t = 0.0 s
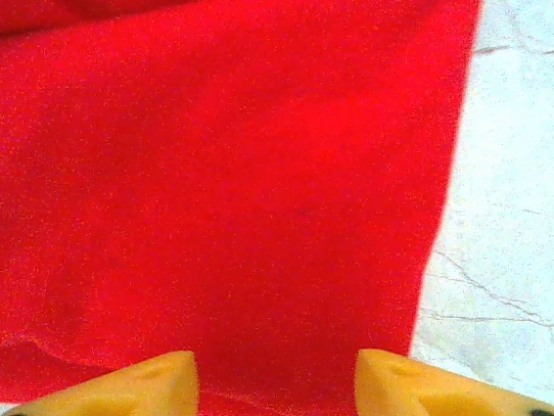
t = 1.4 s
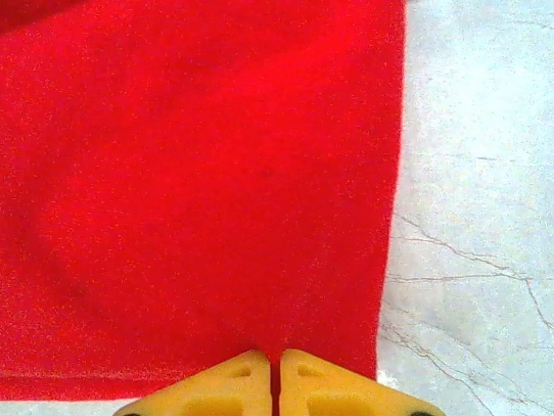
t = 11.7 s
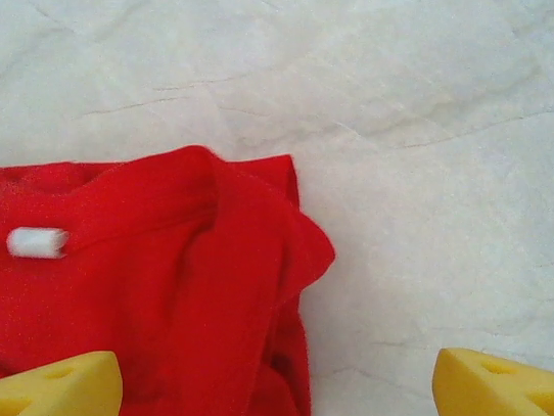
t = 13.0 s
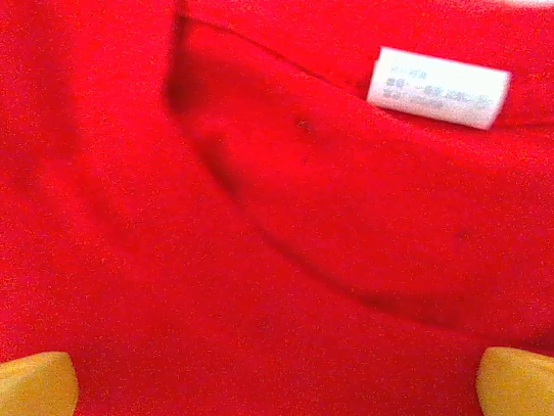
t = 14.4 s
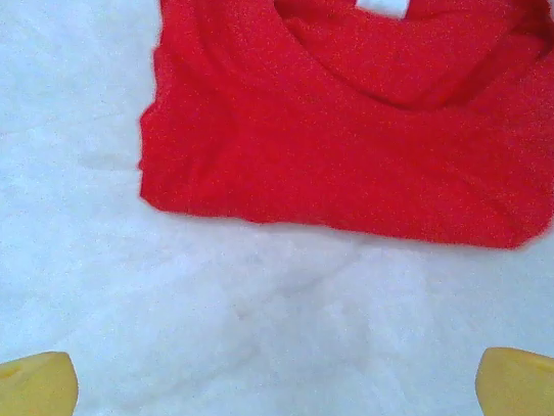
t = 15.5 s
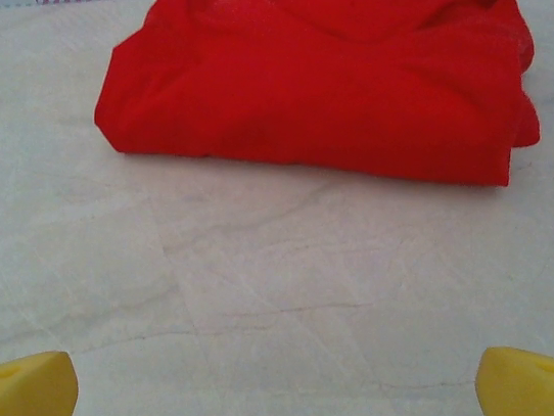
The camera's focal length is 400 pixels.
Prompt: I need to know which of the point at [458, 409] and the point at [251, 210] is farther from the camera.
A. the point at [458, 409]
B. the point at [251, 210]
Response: B

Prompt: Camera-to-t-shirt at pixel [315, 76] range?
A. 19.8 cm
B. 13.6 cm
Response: A

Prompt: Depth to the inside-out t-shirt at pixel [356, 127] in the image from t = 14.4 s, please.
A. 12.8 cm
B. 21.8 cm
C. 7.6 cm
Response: B

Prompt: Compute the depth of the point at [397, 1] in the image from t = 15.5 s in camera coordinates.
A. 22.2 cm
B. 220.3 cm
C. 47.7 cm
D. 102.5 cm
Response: A

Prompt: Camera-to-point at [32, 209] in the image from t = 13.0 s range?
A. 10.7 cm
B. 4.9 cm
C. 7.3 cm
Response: A

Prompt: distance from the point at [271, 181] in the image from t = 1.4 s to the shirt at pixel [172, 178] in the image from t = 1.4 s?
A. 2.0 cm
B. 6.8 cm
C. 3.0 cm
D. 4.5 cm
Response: C

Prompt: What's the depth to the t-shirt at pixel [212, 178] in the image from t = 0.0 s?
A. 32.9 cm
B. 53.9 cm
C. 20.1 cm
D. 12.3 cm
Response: D

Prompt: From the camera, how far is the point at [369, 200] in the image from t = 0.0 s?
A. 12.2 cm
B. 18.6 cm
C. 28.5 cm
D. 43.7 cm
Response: A

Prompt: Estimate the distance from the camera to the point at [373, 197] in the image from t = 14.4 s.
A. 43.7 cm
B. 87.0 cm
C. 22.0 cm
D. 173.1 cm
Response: C

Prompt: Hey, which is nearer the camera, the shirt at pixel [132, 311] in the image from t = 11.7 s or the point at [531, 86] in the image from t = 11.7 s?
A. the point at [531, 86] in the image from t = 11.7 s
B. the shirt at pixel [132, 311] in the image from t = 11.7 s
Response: B

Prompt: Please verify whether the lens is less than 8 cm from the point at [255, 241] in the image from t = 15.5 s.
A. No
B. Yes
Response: A

